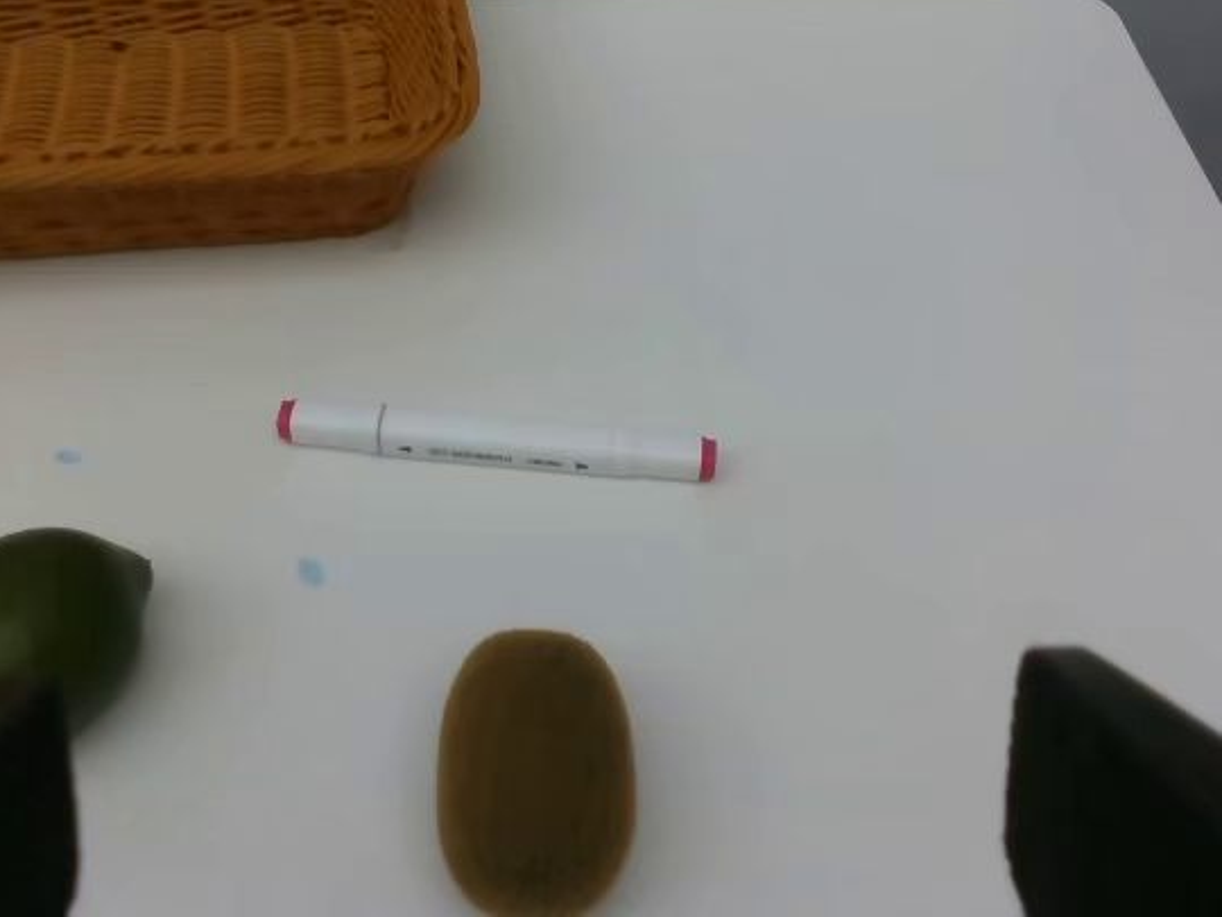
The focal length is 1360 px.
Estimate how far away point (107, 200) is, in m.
0.50
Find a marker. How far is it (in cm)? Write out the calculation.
Position in the image: (492, 442)
Opposite edges: (275, 421), (718, 465)
Size in the image = √((718 − 275)² + (465 − 421)²) = 445 px
True size ≈ 15.5 cm
Depth = focal length × true size ÷ size in the image = 1360 × 15.5 ÷ 445 = 47.4 cm
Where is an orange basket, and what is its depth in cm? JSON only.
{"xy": [112, 69], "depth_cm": 62.1}
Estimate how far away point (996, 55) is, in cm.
64.7
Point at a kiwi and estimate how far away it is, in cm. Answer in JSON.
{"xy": [537, 766], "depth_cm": 35.8}
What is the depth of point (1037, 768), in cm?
12.4
